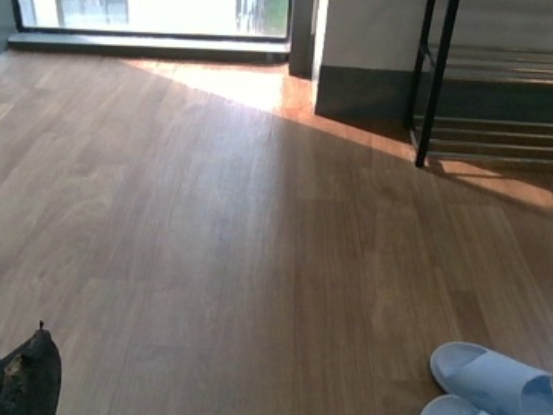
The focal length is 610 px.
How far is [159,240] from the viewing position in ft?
3.170

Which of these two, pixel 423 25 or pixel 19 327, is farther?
pixel 423 25

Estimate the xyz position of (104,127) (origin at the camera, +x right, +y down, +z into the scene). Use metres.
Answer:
(-0.371, -0.173, 1.303)

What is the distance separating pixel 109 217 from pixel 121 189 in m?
0.087

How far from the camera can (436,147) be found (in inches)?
51.38

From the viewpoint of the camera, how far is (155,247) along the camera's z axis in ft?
3.117

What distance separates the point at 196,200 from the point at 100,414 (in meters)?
0.464

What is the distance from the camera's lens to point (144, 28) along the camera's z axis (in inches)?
67.93

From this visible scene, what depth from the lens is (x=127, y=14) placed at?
1.710 meters

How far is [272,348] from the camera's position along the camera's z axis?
30.72 inches

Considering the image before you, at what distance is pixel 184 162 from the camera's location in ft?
3.888

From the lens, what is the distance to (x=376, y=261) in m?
0.946

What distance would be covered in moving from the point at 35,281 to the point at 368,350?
48.1 centimetres

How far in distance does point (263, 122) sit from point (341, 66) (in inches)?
8.08

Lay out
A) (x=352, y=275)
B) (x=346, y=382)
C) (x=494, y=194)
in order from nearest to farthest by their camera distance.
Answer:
(x=346, y=382)
(x=352, y=275)
(x=494, y=194)

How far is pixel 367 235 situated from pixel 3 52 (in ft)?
3.995

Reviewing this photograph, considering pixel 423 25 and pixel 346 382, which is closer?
pixel 346 382

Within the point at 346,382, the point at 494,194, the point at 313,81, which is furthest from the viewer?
the point at 313,81

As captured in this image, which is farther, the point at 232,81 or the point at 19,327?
the point at 232,81

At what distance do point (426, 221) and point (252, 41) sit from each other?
868mm

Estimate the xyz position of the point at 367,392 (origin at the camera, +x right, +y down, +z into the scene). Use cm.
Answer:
(10.8, 22.2, 73.0)

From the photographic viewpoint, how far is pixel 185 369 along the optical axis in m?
0.743

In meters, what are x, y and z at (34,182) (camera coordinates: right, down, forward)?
(-0.445, -0.046, 1.101)
